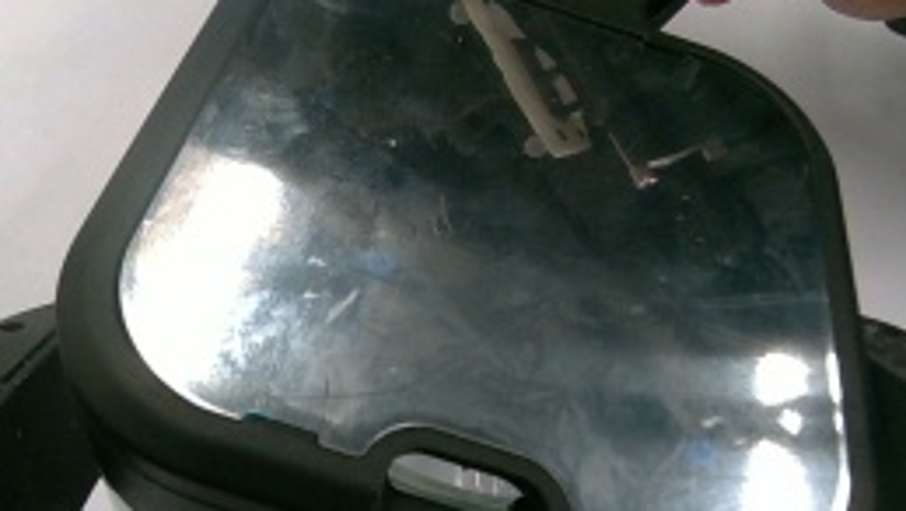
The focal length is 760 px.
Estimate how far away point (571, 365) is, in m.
0.068
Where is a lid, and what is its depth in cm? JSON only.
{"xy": [491, 232], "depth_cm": 7.5}
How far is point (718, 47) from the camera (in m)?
0.249
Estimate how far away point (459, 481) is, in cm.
6.2
